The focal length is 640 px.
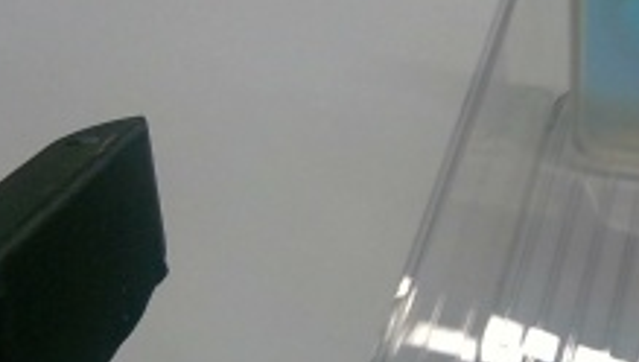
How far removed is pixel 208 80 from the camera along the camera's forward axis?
291 millimetres

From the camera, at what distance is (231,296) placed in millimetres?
232

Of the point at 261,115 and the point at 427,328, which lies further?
the point at 261,115

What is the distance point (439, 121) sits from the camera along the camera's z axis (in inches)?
9.09

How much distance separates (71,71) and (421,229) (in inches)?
8.35

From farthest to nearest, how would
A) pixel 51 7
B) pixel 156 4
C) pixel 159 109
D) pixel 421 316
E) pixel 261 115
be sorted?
pixel 51 7
pixel 156 4
pixel 159 109
pixel 261 115
pixel 421 316

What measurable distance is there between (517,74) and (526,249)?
0.069 m

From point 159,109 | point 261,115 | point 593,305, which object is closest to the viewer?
point 593,305

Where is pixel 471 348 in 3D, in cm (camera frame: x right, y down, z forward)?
(4.6, 5.0, 18.8)

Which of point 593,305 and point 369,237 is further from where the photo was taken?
point 369,237

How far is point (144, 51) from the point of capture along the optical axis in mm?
318

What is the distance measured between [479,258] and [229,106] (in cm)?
13.2

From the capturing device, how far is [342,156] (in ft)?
0.791

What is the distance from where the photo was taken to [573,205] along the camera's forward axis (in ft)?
0.636

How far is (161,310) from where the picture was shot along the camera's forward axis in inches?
9.50

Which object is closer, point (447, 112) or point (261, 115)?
point (447, 112)

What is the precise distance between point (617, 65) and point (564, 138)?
3.4cm

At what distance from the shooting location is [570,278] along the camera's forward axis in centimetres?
18.4

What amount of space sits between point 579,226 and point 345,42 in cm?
12.8

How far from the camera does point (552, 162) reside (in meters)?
0.203

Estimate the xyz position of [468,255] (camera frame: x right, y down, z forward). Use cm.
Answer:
(4.8, 2.4, 20.2)

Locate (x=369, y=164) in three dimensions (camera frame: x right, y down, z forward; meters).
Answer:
(0.019, -0.006, 0.235)

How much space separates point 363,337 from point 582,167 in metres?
0.090
